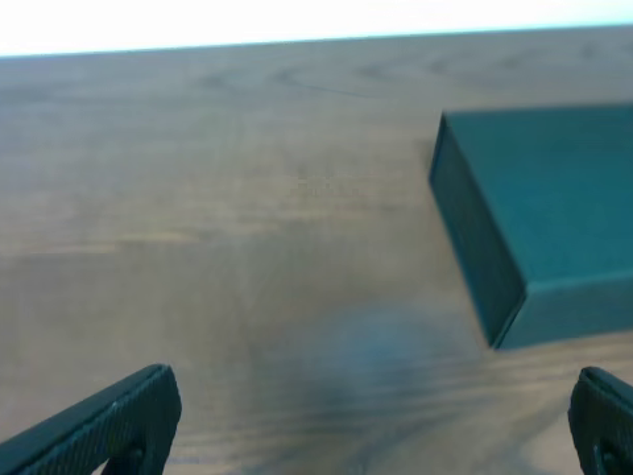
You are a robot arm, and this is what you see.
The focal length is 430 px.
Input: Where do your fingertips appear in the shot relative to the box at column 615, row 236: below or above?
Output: below
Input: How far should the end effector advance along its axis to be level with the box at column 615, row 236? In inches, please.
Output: 6.9 inches
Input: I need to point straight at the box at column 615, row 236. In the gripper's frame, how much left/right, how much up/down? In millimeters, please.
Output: 157 millimeters to the right, 47 millimeters down
